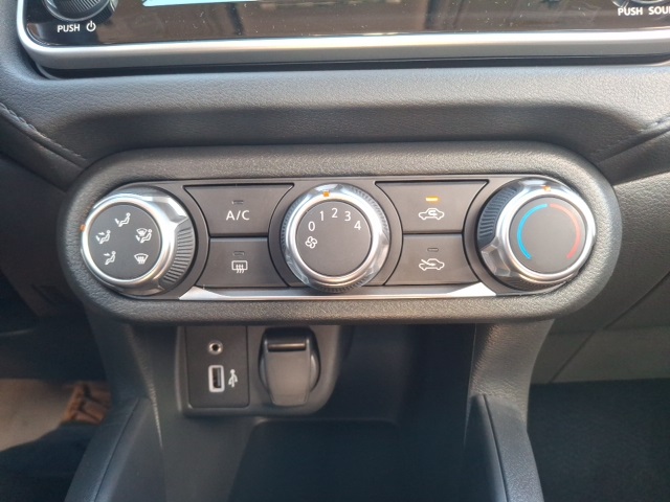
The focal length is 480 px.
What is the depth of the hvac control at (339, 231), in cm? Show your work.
Opposite edges: (82, 244), (597, 234)
True span ≈ 26.0 cm
Apparent span = √((597 - 82)² + (244 - 234)²) = 515 px
Depth = focal length · true span / apparent span = 480 · 26.0 / 515 = 24.2 cm
